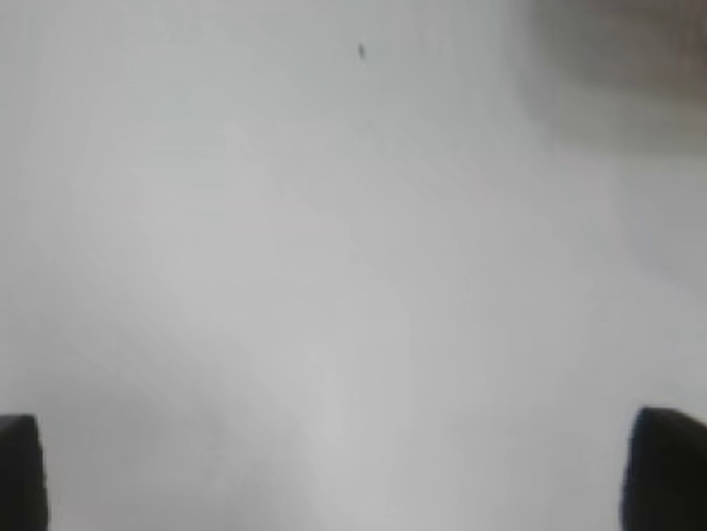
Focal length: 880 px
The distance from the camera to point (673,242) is fourteen inches.
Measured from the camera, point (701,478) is four inches away.
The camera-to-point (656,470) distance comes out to four inches.
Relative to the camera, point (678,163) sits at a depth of fourteen inches.
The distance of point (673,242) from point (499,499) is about five inches.
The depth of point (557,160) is thirteen inches.
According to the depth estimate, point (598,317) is fourteen inches from the camera.
